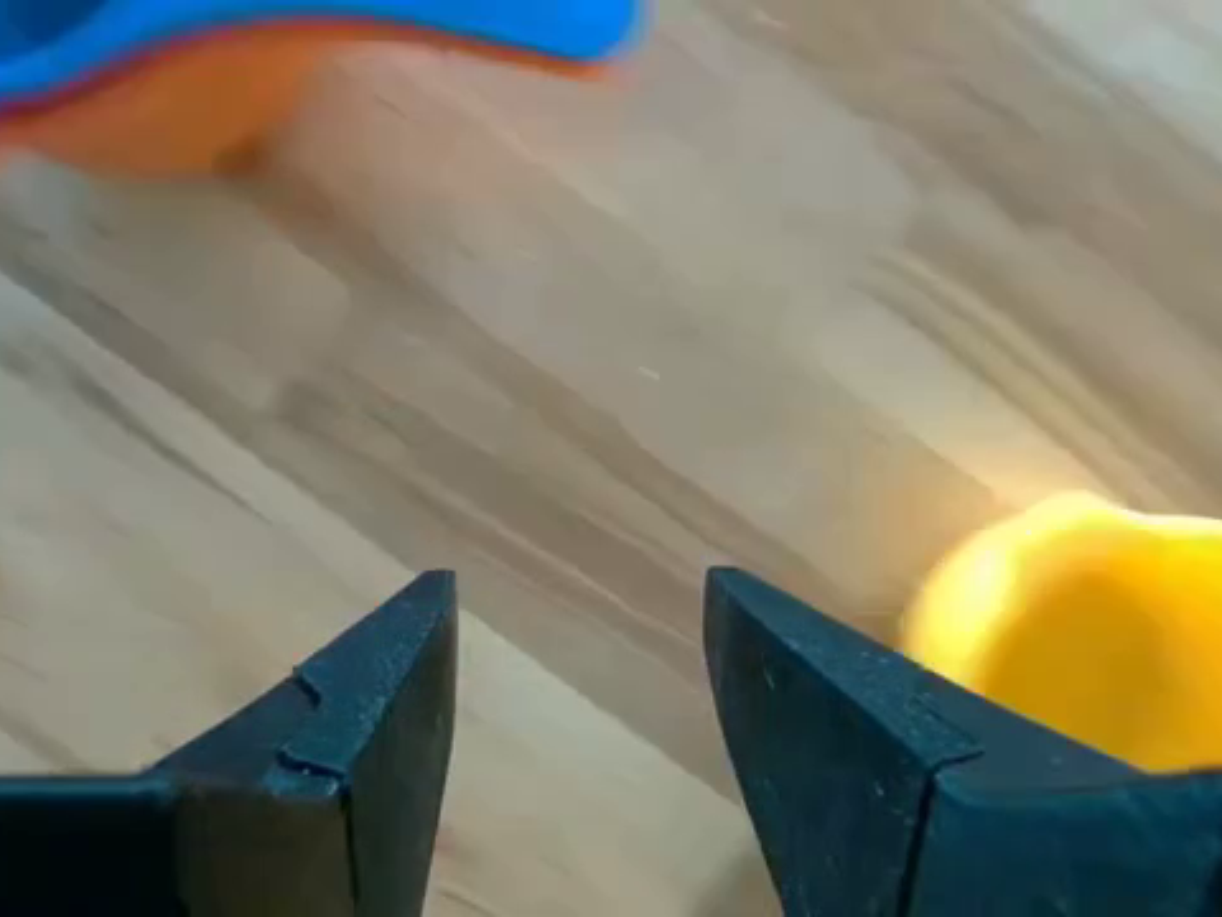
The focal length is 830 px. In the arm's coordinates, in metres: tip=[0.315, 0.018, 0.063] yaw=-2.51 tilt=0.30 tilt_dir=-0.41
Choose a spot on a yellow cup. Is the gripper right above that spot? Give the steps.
Yellow cup: at (1111, 615)
Spot straight below the gripper: (610, 512)
Gap right in the picture: about 0.102 m
Gap up in the picture: about -0.018 m
Picture right, in the arm's axes = (cos(yaw), sin(yaw)) = (cos(-2.51), sin(-2.51)) = (-0.807, -0.590)
Picture up, in the arm's axes = (-sin(yaw), cos(yaw)) = (0.590, -0.807)
Move = gap right * picture right + gap up * picture up = 0.102 * (-0.807, -0.590) + (-0.018) * (0.590, -0.807) = (-0.093, -0.046) m
New position = tip + move = (0.315, 0.018) + (-0.093, -0.046) = (0.222, -0.028) m
Distance to move = sqrt((-0.093)^2 + (-0.046)^2) = 0.104 m
Lined up (within 0.02 m)? 0.104 >= 0.02, so no
